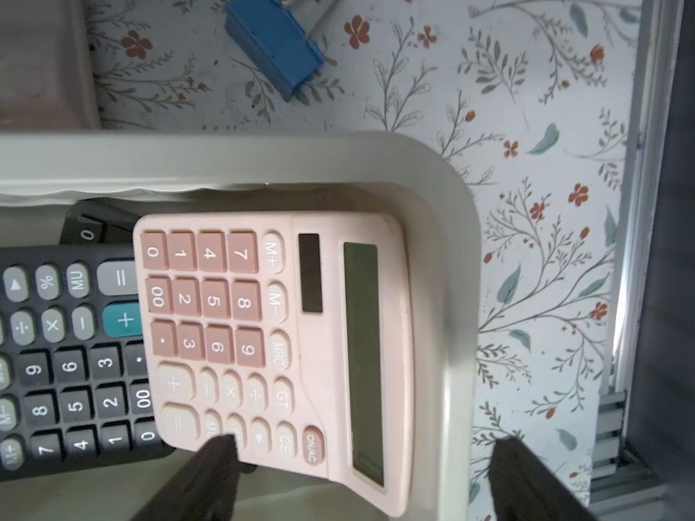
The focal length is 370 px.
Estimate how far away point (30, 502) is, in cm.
21.9
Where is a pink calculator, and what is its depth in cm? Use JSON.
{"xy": [277, 327], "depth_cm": 17.1}
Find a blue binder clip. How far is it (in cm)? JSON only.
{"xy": [262, 26], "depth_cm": 20.4}
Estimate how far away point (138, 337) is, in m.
0.203
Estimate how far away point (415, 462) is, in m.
0.143
